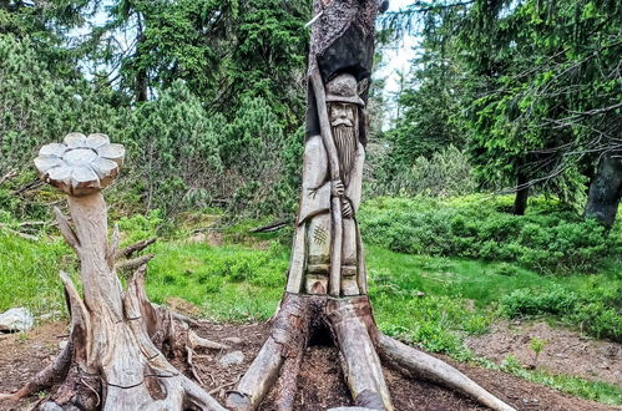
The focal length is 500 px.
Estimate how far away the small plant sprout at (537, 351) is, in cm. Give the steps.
Edge pixels: (544, 339), (532, 368)
Real span ≈ 31.2 cm
Apparent span = sqrt((544 - 532)^2 + (368 - 339)^2) = 31 px
Distance = focal length * real span / apparent span = 500 * 31.2 / 31 = 503.2 cm
